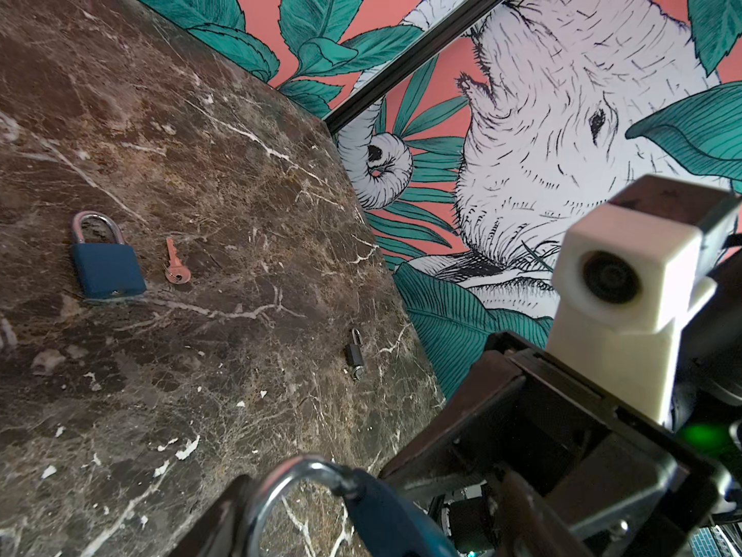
If this photo were cut into a left photo and a right photo, which one, left or right, would the padlock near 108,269 mostly fit into? Left.
A vertical line starts at the photo's centre and slides sideways. To reach a side edge without ever crossing the padlock, which way should it slide, left or right? Right.
What sign is the key near 176,273's horizontal offset from centre if rightward counts as positive, positive or negative? Negative.
